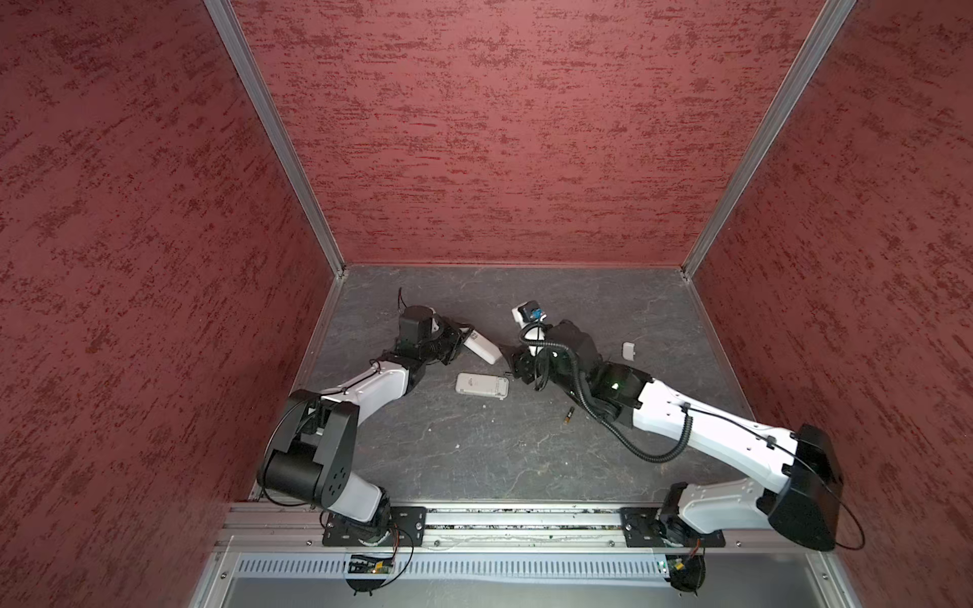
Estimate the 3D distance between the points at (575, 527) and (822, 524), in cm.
45.5
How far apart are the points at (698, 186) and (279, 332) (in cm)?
121.0
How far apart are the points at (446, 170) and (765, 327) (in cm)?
92.6
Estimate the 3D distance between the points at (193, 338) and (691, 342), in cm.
118.1
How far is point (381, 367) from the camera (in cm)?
62.5
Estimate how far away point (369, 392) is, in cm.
55.0
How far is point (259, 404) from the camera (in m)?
0.858
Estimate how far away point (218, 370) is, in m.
0.734
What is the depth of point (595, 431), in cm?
88.7
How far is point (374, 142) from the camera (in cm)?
93.7
